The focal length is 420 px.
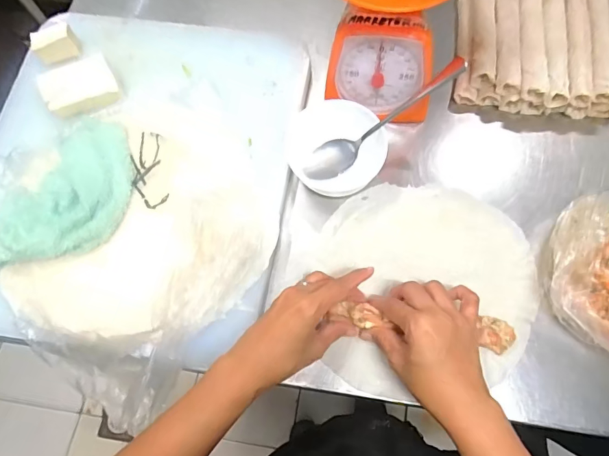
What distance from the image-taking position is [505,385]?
393mm

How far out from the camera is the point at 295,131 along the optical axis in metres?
0.47

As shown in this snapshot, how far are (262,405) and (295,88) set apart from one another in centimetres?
98.0

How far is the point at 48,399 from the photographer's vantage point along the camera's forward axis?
1.42 metres

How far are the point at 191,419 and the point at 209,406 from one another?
0.050 feet

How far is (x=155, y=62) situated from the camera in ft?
1.66

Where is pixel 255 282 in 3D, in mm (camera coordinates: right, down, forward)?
(-48, 55, 426)

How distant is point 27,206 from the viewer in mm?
422

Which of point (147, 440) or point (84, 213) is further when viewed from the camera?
point (84, 213)

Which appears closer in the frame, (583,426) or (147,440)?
(147,440)

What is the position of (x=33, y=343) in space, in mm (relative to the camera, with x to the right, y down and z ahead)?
(-255, 109, 418)

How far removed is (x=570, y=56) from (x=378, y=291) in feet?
1.14

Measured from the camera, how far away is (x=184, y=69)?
50.1 cm

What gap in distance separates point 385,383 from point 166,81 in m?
0.41

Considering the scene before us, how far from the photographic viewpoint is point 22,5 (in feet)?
4.36

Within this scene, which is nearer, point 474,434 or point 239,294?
point 474,434

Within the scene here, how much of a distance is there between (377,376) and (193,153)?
29.8cm

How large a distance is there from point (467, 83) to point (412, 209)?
166 mm

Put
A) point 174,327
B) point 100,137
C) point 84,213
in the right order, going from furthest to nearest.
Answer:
point 100,137
point 84,213
point 174,327

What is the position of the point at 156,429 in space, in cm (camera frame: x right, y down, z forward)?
(-11.3, 15.6, 33.3)

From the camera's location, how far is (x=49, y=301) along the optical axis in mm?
420

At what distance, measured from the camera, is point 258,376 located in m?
0.35

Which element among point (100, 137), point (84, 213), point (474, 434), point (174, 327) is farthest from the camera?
point (100, 137)
